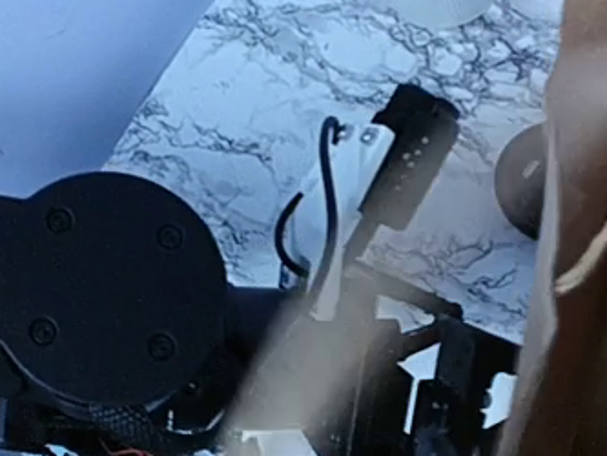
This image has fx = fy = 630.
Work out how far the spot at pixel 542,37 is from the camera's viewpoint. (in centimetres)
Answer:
The camera is 47.5 cm from the spot at pixel 542,37.
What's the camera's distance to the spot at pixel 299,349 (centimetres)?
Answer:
Roughly 22.2 cm from the viewpoint.
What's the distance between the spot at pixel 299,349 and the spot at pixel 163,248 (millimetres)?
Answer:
~89 mm
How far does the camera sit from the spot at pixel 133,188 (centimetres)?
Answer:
About 15.1 cm.
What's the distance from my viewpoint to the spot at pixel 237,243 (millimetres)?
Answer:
Looks like 524 mm.
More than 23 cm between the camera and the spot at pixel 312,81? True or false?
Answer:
True
